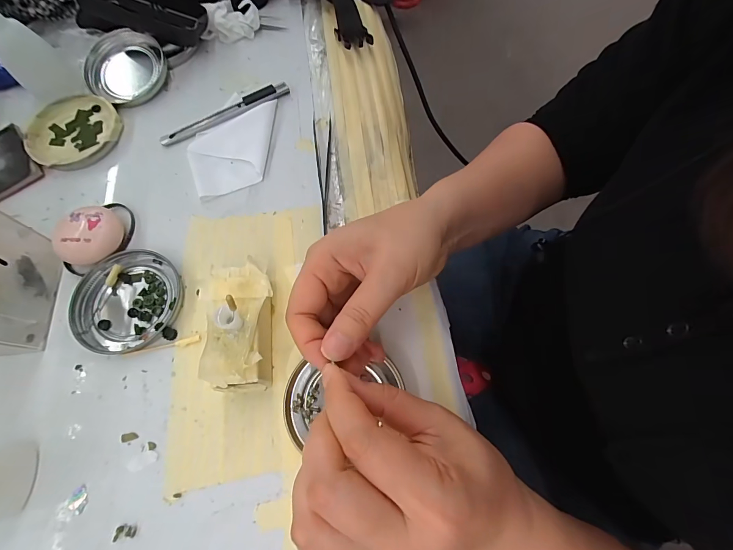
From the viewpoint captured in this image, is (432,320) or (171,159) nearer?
(432,320)

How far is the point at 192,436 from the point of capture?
0.234 metres

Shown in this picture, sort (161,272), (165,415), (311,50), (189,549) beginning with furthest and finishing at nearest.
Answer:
(311,50) > (161,272) > (165,415) > (189,549)

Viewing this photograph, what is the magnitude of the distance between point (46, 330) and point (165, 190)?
14.0 cm

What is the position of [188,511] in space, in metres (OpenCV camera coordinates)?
(-0.112, 0.149, 0.218)

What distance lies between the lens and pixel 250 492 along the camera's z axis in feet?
0.727

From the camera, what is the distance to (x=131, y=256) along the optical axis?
10.94 inches

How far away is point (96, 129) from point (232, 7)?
186 mm

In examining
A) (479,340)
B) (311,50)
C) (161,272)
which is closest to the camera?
(161,272)

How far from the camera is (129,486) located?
0.736ft

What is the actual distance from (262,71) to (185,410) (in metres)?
0.314

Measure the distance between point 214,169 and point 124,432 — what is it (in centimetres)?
21.4

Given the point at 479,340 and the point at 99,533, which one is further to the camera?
the point at 479,340

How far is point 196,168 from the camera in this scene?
0.305m

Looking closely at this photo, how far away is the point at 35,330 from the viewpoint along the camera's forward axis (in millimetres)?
259

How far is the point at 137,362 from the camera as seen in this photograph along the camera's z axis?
0.251 metres

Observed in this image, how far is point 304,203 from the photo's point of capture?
297 millimetres

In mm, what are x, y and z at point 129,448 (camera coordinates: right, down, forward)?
(-159, 116, 232)

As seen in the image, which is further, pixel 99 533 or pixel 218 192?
pixel 218 192

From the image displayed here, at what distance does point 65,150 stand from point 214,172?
14.8cm

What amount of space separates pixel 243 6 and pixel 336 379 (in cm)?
39.1

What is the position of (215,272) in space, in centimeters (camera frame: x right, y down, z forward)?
(-10.5, -0.1, 24.2)

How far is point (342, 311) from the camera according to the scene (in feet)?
0.616
